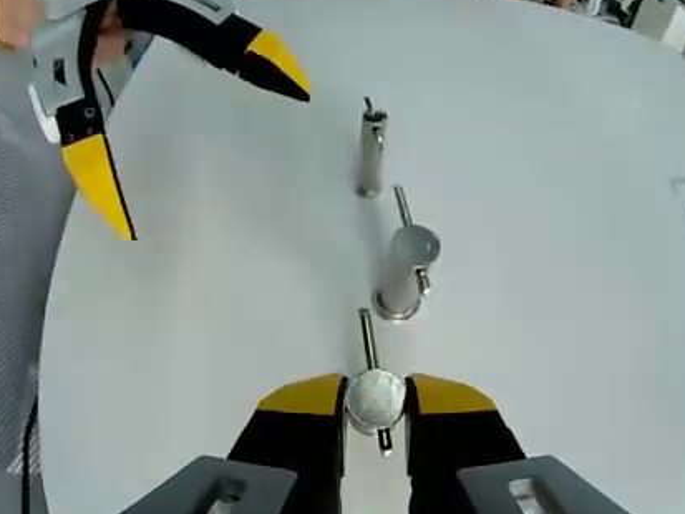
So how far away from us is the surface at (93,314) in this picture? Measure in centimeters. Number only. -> 18.3
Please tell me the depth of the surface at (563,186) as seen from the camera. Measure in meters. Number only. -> 0.234
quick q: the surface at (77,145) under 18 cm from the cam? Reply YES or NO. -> YES
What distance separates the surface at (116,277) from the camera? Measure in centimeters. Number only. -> 19.6
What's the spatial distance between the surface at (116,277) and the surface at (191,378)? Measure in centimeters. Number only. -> 8.7
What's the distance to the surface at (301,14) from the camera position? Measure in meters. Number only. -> 0.366
